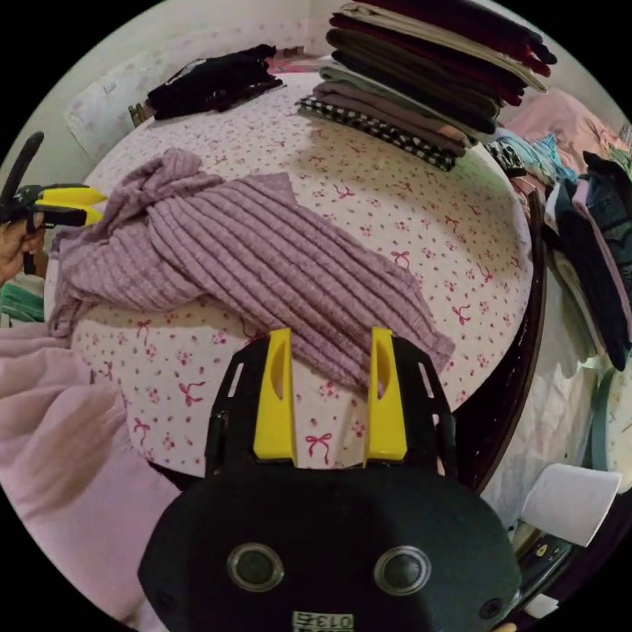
Prompt: What's the range from the camera to the spot at <184, 400> (mm)?
Response: 176 mm.

Prompt: What's the distance between the spot at <474, 387> and the spot at <411, 225> (mm)?
Response: 220 mm.

Prompt: Would the spot at <474, 387> be more than 83 mm from the camera in this shot? True or false?
Response: True.

